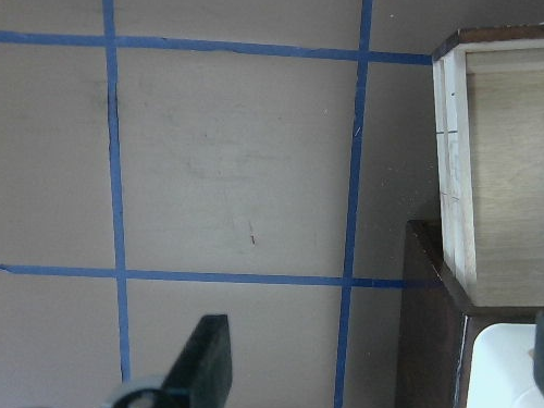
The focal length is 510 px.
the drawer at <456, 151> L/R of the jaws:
right
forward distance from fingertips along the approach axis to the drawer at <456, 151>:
212 mm
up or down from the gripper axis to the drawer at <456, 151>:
up
